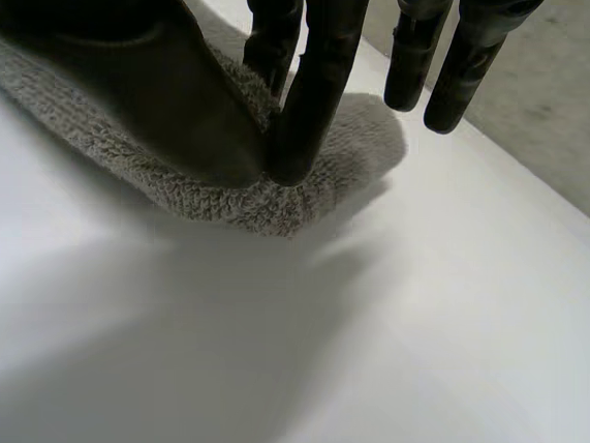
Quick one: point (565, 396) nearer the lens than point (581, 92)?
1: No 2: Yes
2
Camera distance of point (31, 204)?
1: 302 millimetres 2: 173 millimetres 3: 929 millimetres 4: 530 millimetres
2
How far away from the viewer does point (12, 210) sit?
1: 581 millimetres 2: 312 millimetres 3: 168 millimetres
3
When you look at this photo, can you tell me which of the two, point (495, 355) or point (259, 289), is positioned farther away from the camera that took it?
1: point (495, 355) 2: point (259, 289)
1
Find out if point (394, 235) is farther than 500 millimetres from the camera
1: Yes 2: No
2
